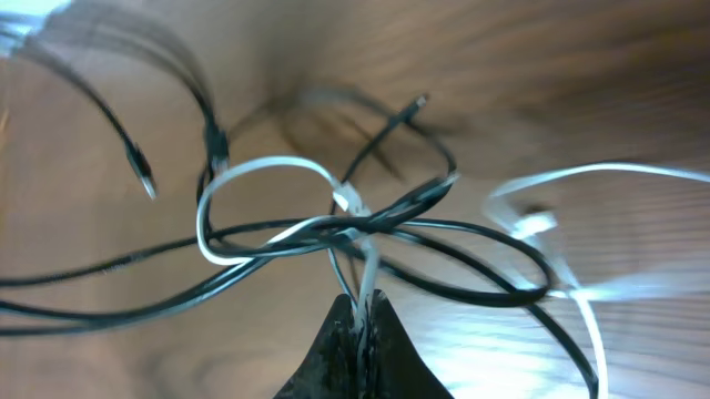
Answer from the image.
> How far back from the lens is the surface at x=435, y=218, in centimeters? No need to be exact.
I'd estimate 26 cm.
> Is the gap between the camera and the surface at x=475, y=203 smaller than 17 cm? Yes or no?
No.
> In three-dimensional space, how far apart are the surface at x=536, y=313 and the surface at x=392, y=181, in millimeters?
130 mm
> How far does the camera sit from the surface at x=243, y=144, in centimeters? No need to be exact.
The camera is 36 cm from the surface at x=243, y=144.
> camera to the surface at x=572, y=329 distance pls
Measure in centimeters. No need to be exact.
Approximately 21 cm.
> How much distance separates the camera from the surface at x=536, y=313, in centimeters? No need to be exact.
Approximately 22 cm.
